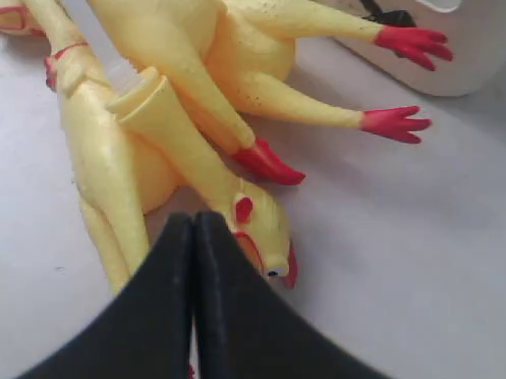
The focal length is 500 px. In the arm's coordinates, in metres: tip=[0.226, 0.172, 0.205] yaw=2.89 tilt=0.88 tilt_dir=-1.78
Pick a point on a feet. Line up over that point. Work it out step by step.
Feet: pixel (391, 123)
Going straight down, the gripper lands at: (203, 346)
Offset right in the picture ~ 0.120 m
Offset up in the picture ~ 0.124 m
Picture right, in the arm's axes = (cos(yaw), sin(yaw)) = (cos(2.89), sin(2.89)) = (-0.969, 0.249)
Picture up, in the arm's axes = (-sin(yaw), cos(yaw)) = (-0.249, -0.969)
Move = offset right * picture right + offset up * picture up = 0.120 * (-0.969, 0.249) + 0.124 * (-0.249, -0.969) = (-0.147, -0.090) m
New position = tip + move = (0.226, 0.172) + (-0.147, -0.090) = (0.079, 0.082) m
Distance to move = sqrt((-0.147)**2 + (-0.090)**2) = 0.172 m
Lined up to begin with (within 0.02 m)? 0.172 >= 0.02, so no
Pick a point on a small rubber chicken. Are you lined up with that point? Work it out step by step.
Small rubber chicken: pixel (221, 44)
Going straight down, the gripper lands at: (203, 346)
Offset right in the picture ~ 0.014 m
Offset up in the picture ~ 0.188 m
Picture right, in the arm's axes = (cos(yaw), sin(yaw)) = (cos(2.89), sin(2.89)) = (-0.969, 0.249)
Picture up, in the arm's axes = (-sin(yaw), cos(yaw)) = (-0.249, -0.969)
Move = offset right * picture right + offset up * picture up = 0.014 * (-0.969, 0.249) + 0.188 * (-0.249, -0.969) = (-0.060, -0.179) m
New position = tip + move = (0.226, 0.172) + (-0.060, -0.179) = (0.166, -0.007) m
Distance to move = sqrt((-0.060)**2 + (-0.179)**2) = 0.189 m
Lined up (within 0.02 m)? 0.189 >= 0.02, so no
